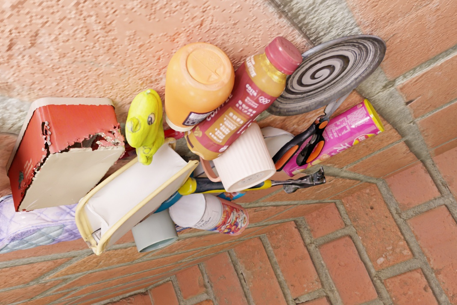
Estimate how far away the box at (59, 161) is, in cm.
44.2
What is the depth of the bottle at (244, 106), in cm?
47.1
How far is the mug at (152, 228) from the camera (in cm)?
78.7
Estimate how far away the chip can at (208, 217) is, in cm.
75.9
